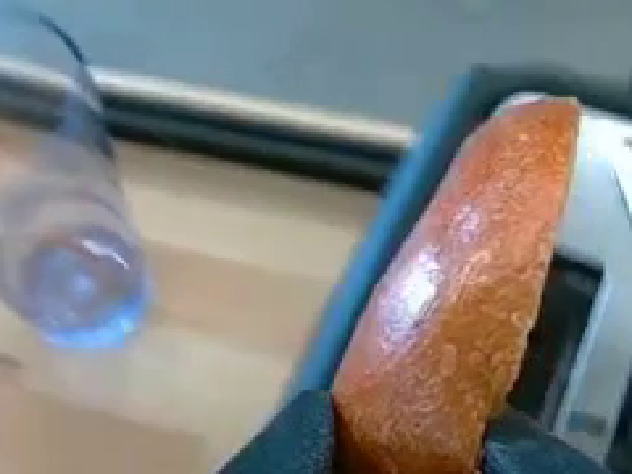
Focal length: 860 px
distance camera pixel 396,19
(in cm)
=> The z-distance from the camera to pixel 396,19 is 158.3 centimetres.
distance camera pixel 185,354
(in cm)
=> The z-distance from the camera to pixel 185,354 is 40.4 centimetres.
distance camera pixel 591,1
(in cm)
=> The z-distance from the camera to pixel 591,1 is 158.2 centimetres.
distance camera pixel 367,391
(in cm)
=> The z-distance from the camera to pixel 367,391 is 9.6 centimetres.
distance camera pixel 96,369
(in cm)
=> The z-distance from the camera to pixel 96,369 is 40.3 centimetres.
distance camera pixel 462,375
(in cm)
=> The z-distance from the camera to pixel 462,375 is 9.3 centimetres.
Camera-to-pixel 188,59 range (cm)?
=> The camera depth at pixel 188,59 is 157.3 centimetres.
